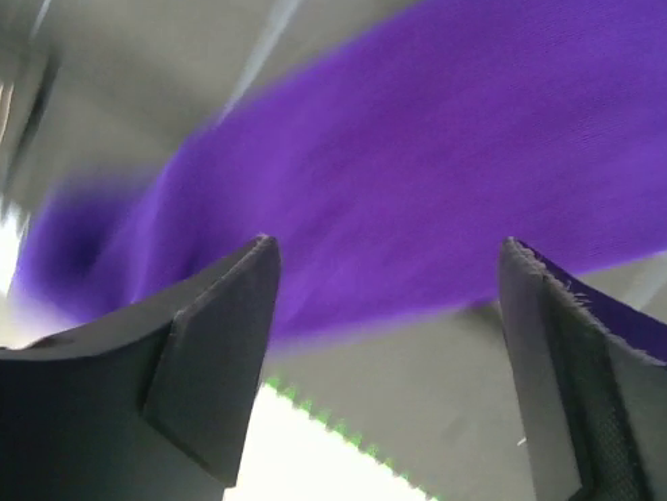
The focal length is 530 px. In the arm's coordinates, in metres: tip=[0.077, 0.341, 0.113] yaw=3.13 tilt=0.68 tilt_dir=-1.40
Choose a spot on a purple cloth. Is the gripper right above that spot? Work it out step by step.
Purple cloth: pixel (605, 99)
Going straight down, the gripper lands at: (420, 190)
Offset right in the picture ≈ 0.078 m
Offset up in the picture ≈ 0.042 m
Picture right, in the arm's axes = (cos(yaw), sin(yaw)) = (cos(3.13), sin(3.13)) = (-1.000, 0.012)
Picture up, in the arm's axes = (-sin(yaw), cos(yaw)) = (-0.012, -1.000)
Move = offset right × picture right + offset up × picture up = 0.078 × (-1.000, 0.012) + 0.042 × (-0.012, -1.000) = (-0.079, -0.041) m
New position = tip + move = (0.077, 0.341) + (-0.079, -0.041) = (-0.002, 0.300) m
Distance to move = √((-0.079)² + (-0.041)²) = 0.089 m
Lined up (within 0.02 m)? 0.089 ≥ 0.02, so no
